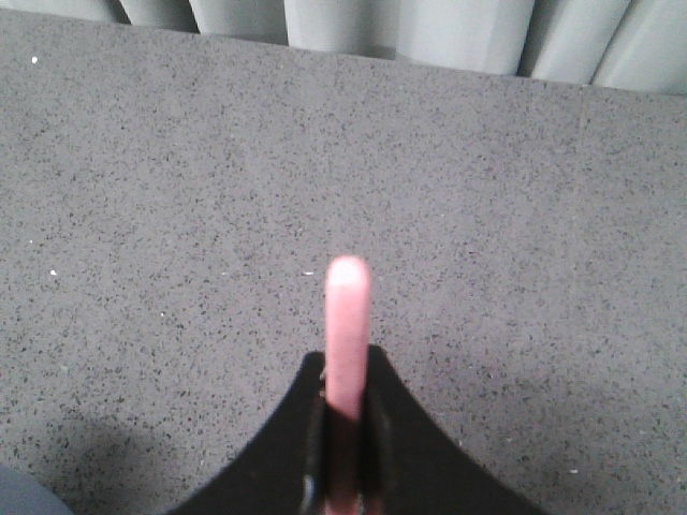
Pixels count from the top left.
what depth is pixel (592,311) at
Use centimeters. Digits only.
30.4

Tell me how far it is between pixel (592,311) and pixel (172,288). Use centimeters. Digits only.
24.8

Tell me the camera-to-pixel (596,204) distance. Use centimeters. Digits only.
34.1

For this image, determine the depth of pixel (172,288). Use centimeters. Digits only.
32.6

